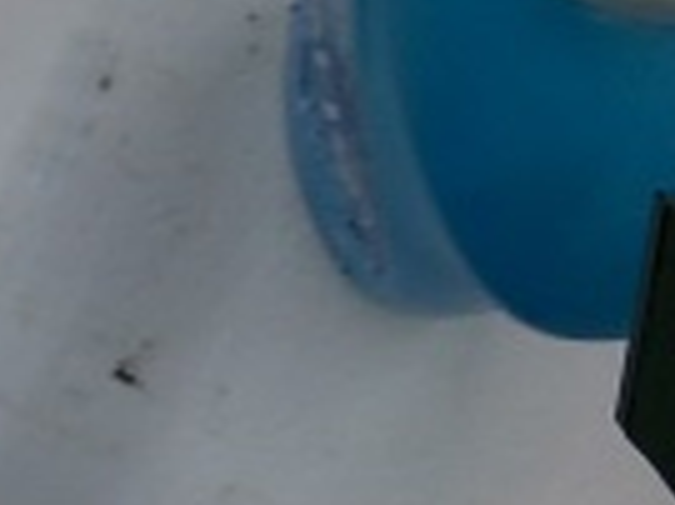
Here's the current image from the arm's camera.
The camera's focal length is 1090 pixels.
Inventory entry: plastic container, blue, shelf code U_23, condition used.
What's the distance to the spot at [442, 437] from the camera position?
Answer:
28.5 cm
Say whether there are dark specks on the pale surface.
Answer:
Yes, there are.
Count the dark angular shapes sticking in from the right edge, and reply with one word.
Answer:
One
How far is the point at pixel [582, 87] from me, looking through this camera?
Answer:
12.2 cm
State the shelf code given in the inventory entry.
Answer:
The shelf code is U_23.
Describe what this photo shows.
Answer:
A blurry close-up shows a smooth, rounded blue object beside a paler, translucent blue piece with a speckled streak along it. They are on a whitish surface marked with small dark specks. A dark, angular shape pokes in from the right edge.
